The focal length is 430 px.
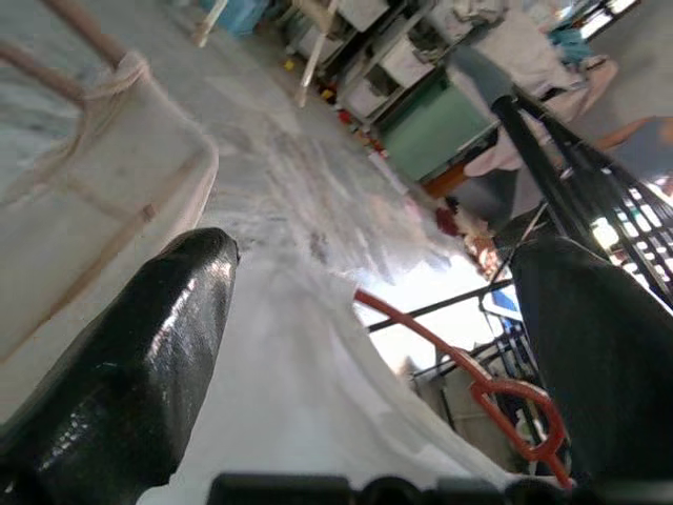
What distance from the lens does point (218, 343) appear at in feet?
0.288

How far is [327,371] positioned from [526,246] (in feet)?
0.625

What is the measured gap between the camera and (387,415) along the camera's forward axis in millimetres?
271

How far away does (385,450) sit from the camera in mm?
264

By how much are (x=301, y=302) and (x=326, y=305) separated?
0.016 m

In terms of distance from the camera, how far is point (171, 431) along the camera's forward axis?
0.069 meters

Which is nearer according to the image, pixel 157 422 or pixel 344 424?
pixel 157 422

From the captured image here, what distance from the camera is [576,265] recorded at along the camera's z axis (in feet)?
0.275

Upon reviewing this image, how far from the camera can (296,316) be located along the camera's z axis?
0.266m

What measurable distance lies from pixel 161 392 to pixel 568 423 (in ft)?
0.246

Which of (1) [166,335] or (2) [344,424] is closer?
(1) [166,335]

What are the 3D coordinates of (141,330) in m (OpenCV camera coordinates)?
(-0.028, 0.012, 0.062)

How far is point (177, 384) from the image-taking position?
0.223 feet

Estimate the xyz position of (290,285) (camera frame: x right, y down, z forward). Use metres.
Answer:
(-0.027, 0.023, 0.266)

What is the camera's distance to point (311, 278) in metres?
0.265

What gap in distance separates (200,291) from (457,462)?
0.253m

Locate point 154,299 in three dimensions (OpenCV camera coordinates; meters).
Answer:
(-0.028, 0.008, 0.067)

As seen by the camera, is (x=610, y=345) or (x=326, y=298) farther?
(x=326, y=298)

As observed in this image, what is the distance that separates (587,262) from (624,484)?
0.038 m

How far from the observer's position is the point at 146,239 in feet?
0.815

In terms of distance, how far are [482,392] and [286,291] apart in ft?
0.470
